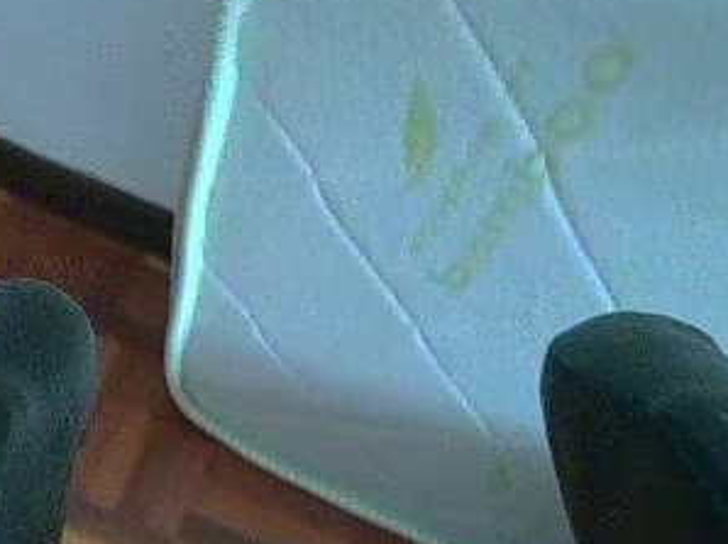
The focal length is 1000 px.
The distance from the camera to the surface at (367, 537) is 772 mm.
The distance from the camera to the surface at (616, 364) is 94 mm.
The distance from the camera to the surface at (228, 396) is 677 mm.
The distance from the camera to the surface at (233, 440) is 741 mm.
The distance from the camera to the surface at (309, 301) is 525 mm.
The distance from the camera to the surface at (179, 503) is 743 mm.
